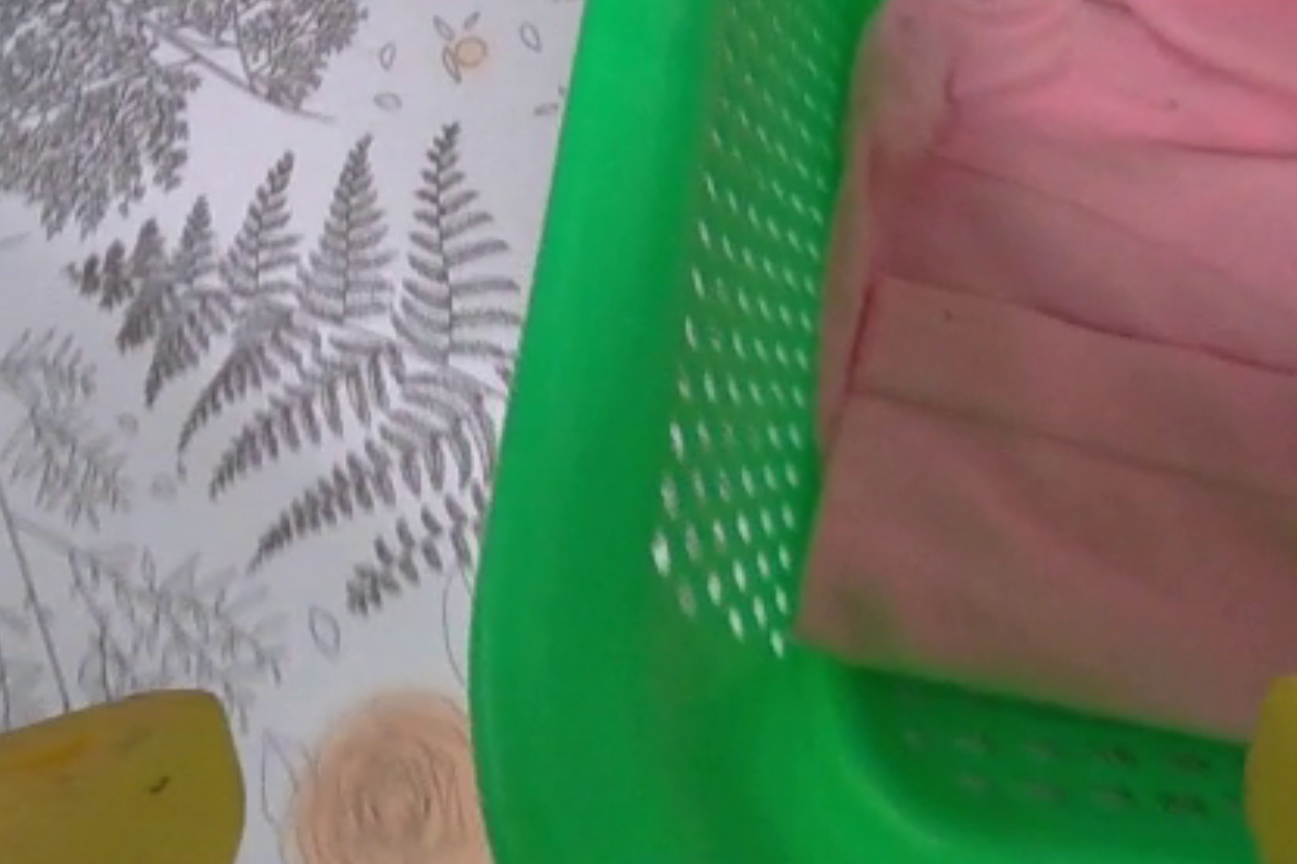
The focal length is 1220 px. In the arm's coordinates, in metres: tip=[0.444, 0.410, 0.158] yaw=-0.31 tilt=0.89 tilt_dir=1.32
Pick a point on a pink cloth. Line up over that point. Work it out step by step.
Pink cloth: pixel (1270, 310)
Spot straight below the gripper: (792, 807)
Error right in the image ≈ 0.088 m
Error up in the image ≈ 0.080 m
Image right, in the arm's axes = (cos(yaw), sin(yaw)) = (cos(-0.31), sin(-0.31)) = (0.952, -0.305)
Image up, in the arm's axes = (-sin(yaw), cos(yaw)) = (0.305, 0.952)
Move = error right × image right + error up × image up = 0.088 × (0.952, -0.305) + 0.080 × (0.305, 0.952) = (0.108, 0.049) m
New position = tip + move = (0.444, 0.410) + (0.108, 0.049) = (0.552, 0.459) m
Distance to move = √(0.108² + 0.049²) = 0.119 m
Lined up before moving (within 0.02 m)? 0.119 ≥ 0.02, so no
